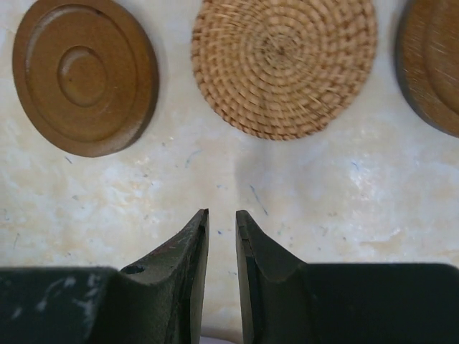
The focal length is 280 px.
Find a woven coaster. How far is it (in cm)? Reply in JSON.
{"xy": [281, 64], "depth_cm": 16.6}
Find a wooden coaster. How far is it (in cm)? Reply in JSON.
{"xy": [84, 68], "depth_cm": 19.2}
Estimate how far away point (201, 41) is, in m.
0.17
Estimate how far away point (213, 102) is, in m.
0.18
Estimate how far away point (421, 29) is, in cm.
14.1
